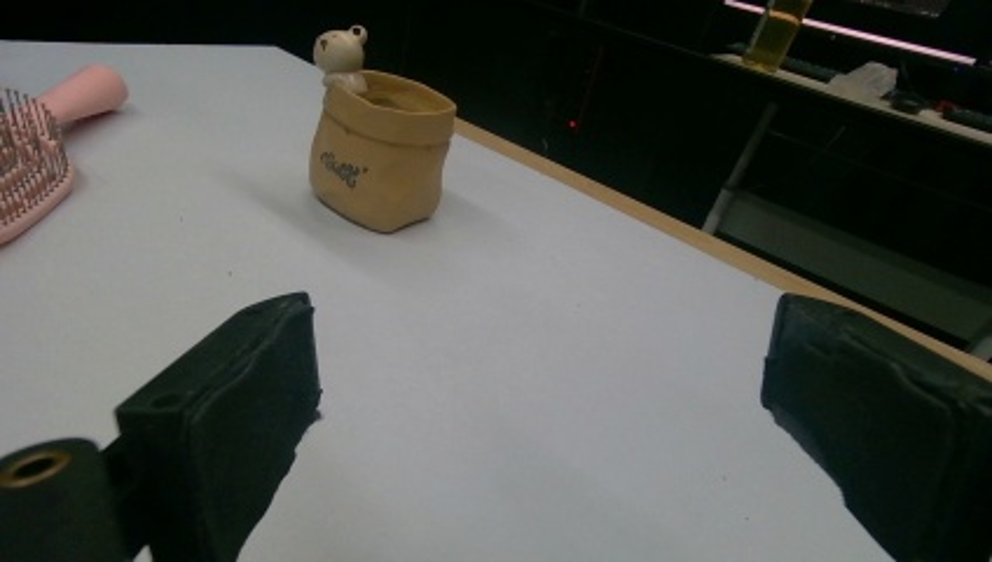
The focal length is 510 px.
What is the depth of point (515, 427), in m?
0.207
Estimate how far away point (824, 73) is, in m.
1.151
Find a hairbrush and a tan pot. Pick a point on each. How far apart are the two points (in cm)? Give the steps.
Hairbrush: pixel (40, 141), depth ~ 25.7 cm
Tan pot: pixel (382, 151), depth ~ 28.2 cm
Difference across the image ~ 16.9 cm
Depth difference = 28.2 - 25.7 = 2.5 cm
Distance = sqrt(difference across the image**2 + depth difference**2) = sqrt(16.9**2 + 2.5**2) = 17.1 cm
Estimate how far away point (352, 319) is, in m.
0.240
